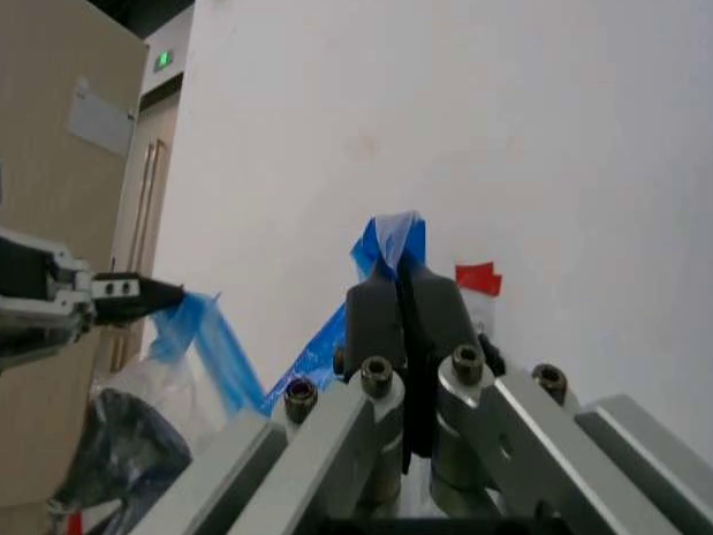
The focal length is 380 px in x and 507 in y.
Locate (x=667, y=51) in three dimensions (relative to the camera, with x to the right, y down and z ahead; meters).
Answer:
(0.356, -0.185, 0.426)

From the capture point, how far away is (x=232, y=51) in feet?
3.215

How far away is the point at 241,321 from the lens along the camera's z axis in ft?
2.471

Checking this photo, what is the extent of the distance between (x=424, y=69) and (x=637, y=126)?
0.307 meters

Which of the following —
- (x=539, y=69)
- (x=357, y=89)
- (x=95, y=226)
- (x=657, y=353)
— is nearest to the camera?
(x=657, y=353)

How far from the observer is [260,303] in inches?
28.75

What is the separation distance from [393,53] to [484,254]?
32.9cm

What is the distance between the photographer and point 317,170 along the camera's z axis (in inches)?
27.98

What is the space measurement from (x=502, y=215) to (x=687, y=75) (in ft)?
0.718

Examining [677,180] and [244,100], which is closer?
[677,180]

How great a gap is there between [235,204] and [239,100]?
0.214 meters

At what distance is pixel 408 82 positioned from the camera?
0.627 m

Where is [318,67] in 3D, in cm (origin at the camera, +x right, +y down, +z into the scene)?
(-7.9, -30.7, 76.5)

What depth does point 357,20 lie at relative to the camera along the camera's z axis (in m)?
0.724

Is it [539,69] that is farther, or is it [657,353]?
[539,69]

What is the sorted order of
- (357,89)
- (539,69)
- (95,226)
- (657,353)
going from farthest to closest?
(95,226)
(357,89)
(539,69)
(657,353)

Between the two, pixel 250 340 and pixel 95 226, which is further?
pixel 95 226

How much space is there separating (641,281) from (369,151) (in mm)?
411

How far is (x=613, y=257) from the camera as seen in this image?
0.420 metres

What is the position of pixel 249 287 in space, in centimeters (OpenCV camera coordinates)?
(-21.9, 3.1, 75.9)

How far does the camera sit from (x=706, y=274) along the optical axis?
37.2 cm

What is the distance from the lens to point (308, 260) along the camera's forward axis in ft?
2.241

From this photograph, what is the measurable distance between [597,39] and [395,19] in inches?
13.01
